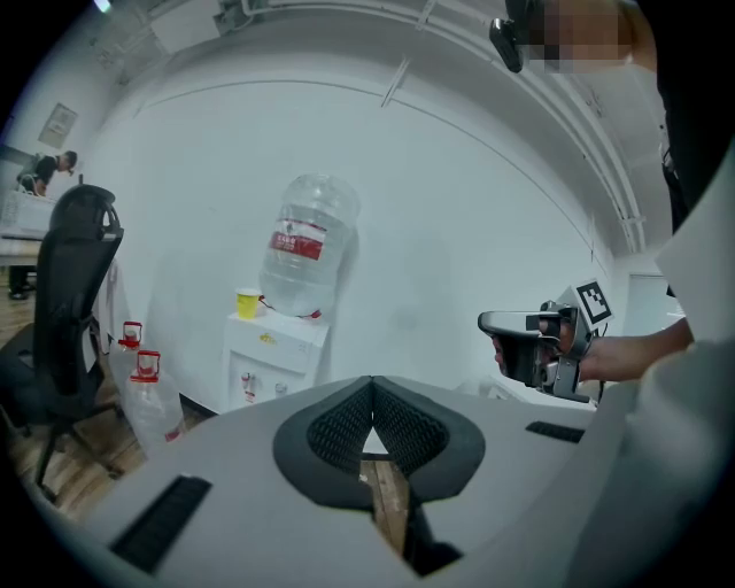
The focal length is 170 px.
Distance, the spot at pixel 361,133 to the spot at pixel 326,372, in cm? A rough figure will do. -> around 120 cm
Do you think the spot at pixel 273,330 or the spot at pixel 380,246 is closer to the camera? -> the spot at pixel 273,330
Determine whether the spot at pixel 450,218 is positioned at a distance of less than 31 cm from the camera. (Y/N) -> N
depth of the spot at pixel 326,372
Report lengths in cm. A rough figure will do. -> around 76 cm
How much distance separates the camera from the spot at pixel 361,133, in cm? A rough figure will do. -> around 70 cm
Can you tell how far the spot at pixel 225,196 is from the camera, in cm? A rough figure will do. -> around 64 cm
Is the spot at pixel 347,341 less than 40 cm out from the lens? (Y/N) -> N
